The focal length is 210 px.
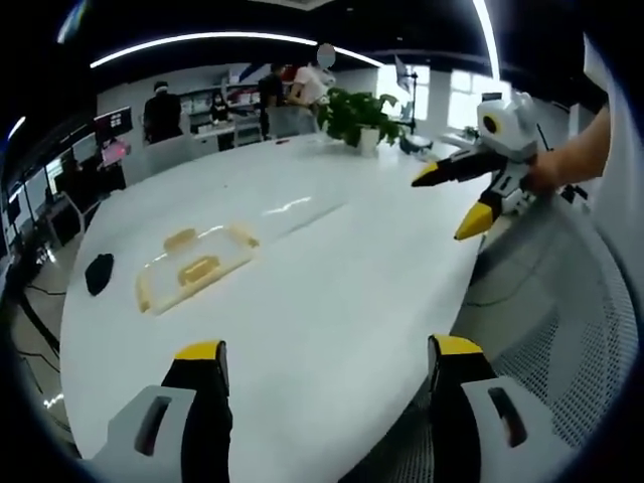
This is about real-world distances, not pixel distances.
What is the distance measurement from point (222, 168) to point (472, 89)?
18.029 feet

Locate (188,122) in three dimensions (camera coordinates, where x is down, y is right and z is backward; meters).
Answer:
(-1.650, -1.909, -2.135)

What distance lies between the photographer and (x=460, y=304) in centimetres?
21.8

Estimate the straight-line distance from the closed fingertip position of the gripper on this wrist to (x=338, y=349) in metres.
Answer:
0.078

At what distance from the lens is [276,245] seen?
313 millimetres

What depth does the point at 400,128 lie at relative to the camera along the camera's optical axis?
748 millimetres

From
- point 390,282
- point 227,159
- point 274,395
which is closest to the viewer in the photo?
point 274,395

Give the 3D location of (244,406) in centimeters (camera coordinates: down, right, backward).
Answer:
(13.7, -7.0, -13.0)

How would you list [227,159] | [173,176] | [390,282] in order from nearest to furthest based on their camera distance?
[390,282] < [173,176] < [227,159]

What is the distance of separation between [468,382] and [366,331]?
145 millimetres

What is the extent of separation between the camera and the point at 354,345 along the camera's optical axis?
186mm

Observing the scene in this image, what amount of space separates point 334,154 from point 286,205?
49.7cm

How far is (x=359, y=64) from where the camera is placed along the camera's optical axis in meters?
4.236

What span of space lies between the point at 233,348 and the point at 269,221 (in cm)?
23.7

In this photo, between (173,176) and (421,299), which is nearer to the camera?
(421,299)

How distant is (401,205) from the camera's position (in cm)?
43.3

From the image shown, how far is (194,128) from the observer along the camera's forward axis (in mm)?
3505

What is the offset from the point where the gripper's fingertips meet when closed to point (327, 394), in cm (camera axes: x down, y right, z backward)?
(7.7, 0.3, -2.1)

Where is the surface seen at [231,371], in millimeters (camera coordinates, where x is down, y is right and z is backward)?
(119, -87, -155)

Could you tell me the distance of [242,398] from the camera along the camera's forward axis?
0.135 metres

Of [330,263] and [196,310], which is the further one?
[330,263]

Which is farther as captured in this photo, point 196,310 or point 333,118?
point 333,118

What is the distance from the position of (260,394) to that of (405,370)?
130 millimetres

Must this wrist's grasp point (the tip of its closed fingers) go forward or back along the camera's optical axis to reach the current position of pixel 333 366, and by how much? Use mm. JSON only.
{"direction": "forward", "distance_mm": 43}

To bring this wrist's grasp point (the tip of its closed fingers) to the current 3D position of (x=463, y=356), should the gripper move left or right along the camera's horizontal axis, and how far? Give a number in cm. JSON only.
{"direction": "right", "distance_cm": 6.8}

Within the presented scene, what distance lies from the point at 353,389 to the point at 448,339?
0.323 ft

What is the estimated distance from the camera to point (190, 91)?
301.1 centimetres
